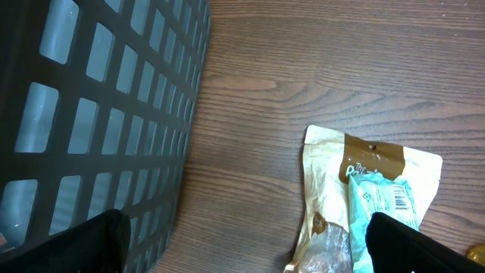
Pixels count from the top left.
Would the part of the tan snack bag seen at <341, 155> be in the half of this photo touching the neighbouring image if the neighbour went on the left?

no

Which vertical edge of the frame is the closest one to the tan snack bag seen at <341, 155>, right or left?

right

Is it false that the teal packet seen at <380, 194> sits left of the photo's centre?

yes

